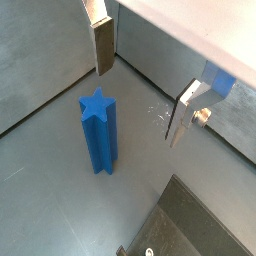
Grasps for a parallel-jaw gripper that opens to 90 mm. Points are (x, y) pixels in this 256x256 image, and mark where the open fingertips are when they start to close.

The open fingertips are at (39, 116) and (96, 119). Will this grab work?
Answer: No

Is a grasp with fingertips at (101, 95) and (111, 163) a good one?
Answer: Yes

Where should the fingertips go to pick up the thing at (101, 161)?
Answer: [[75, 130], [124, 119]]

